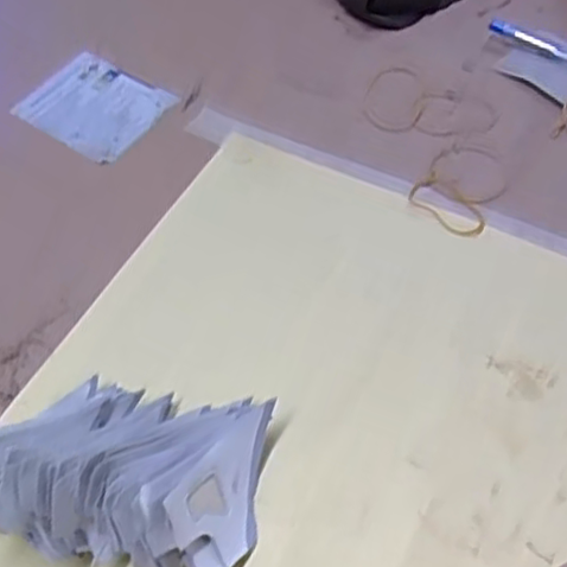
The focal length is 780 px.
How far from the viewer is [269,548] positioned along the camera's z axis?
0.345m

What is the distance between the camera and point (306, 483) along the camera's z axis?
0.362 m

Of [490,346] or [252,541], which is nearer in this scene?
[252,541]

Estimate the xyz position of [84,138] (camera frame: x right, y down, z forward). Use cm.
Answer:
(-12.6, -9.2, 50.4)

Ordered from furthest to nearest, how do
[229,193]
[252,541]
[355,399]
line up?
1. [229,193]
2. [355,399]
3. [252,541]

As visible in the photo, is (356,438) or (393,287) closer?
(356,438)

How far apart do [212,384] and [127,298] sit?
2.65 inches

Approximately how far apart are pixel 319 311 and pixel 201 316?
62 mm

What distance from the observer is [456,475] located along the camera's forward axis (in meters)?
0.363

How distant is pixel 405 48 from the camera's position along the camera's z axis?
545 millimetres

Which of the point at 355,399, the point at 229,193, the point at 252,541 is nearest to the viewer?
the point at 252,541

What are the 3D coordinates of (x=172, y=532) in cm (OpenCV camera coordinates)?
(-4.7, 10.4, 32.0)

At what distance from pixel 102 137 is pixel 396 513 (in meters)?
0.298

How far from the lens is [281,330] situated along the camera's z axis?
1.325ft

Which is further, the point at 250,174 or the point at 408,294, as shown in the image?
the point at 250,174

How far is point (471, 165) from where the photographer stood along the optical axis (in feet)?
1.554

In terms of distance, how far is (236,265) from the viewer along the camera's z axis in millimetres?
423

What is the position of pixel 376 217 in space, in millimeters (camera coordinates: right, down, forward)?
(53, -37, 452)

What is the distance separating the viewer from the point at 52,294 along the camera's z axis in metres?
0.436

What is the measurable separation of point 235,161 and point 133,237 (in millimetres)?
78

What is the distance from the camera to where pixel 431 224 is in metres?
0.449

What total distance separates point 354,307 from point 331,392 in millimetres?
51

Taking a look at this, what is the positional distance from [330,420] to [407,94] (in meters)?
0.240
